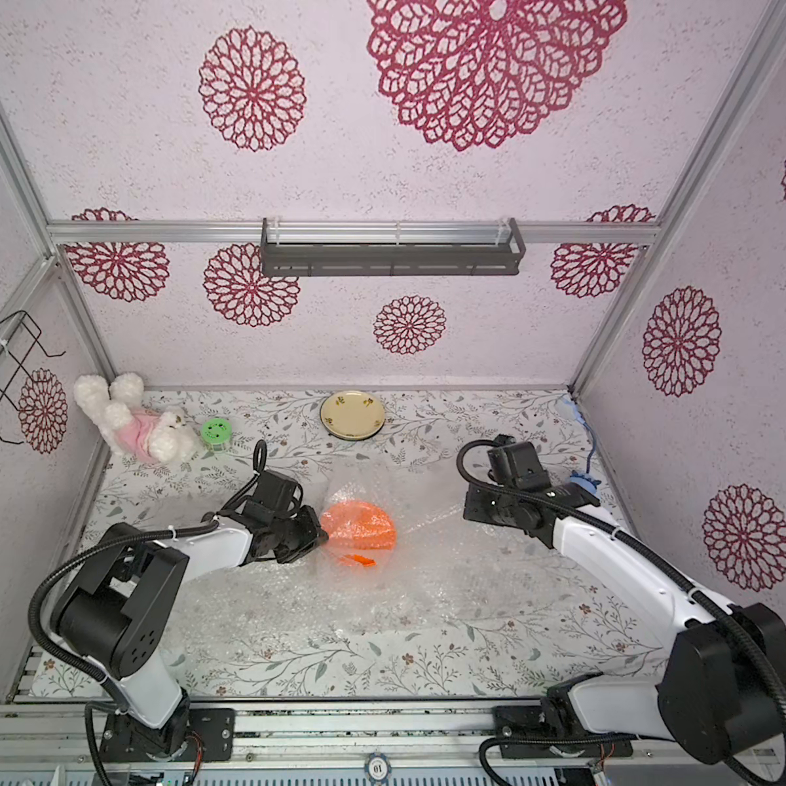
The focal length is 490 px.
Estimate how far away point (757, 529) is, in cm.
77.2
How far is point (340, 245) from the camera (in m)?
0.933
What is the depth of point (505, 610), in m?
0.884
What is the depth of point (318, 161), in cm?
85.8
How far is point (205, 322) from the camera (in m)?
1.124
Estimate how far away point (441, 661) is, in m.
0.828
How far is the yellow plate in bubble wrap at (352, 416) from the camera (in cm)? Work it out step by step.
Physical size ~ 16.3 cm
Edge pixels: (318, 416), (386, 416)
Size in the image = 386 - 318 = 68 px
Distance = focal length * physical size / size in the image = 490 * 16.3 / 68 = 117.5 cm
